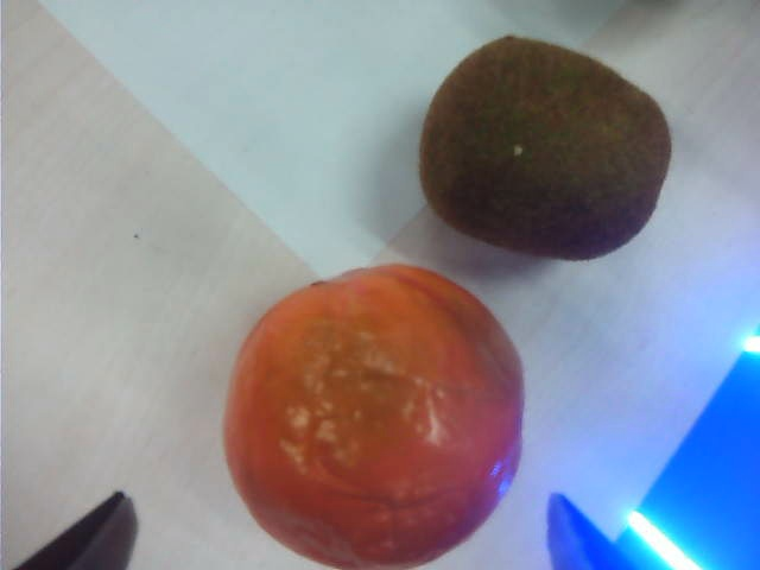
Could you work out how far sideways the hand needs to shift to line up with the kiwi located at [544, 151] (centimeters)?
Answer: From here, 4.8 cm right.
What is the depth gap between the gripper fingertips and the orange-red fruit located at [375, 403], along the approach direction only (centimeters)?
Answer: About 2.4 cm along the axis.
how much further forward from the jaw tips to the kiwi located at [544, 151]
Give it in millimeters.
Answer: I'd say 75 mm.
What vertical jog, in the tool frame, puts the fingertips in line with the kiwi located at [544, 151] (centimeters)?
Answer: Move the gripper 4.2 cm up.
